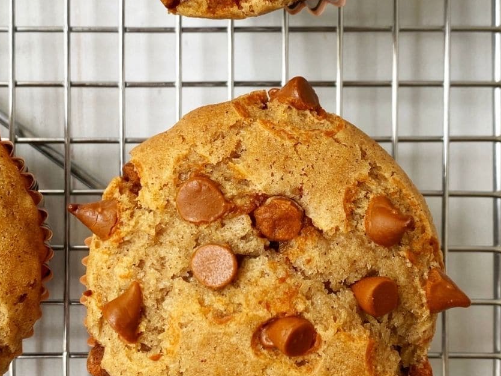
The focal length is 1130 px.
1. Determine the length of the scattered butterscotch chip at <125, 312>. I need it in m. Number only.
0.012
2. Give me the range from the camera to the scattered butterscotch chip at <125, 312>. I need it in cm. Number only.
21.5
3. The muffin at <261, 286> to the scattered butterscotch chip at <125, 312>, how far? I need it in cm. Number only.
2.6
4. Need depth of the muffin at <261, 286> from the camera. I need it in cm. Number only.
21.6
